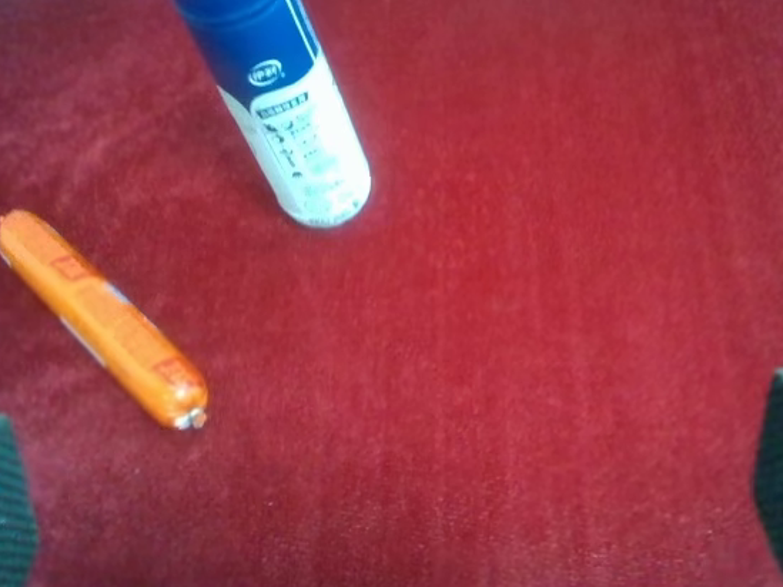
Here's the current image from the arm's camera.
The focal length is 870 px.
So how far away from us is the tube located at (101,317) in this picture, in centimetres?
Close to 42.5 centimetres.
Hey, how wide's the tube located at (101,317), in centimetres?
The tube located at (101,317): about 2.9 centimetres.
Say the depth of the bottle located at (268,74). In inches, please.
About 14.6 inches.
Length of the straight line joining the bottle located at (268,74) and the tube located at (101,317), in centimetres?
That's roughly 15.0 centimetres.
